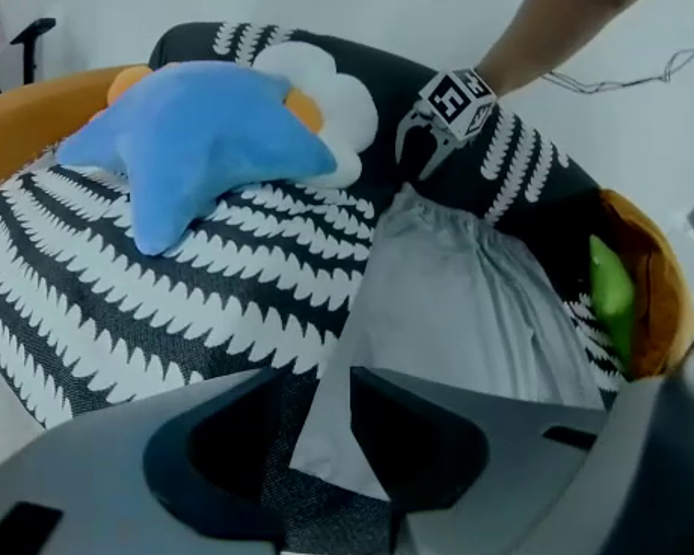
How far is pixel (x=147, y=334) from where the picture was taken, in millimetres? 131 millimetres
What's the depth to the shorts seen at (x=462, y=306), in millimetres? 287 millimetres
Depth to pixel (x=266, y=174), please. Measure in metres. 0.24 metres
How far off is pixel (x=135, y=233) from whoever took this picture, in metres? 0.15 metres
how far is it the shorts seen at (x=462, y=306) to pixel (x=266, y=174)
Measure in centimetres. 30 centimetres
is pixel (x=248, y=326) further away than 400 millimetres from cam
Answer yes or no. No
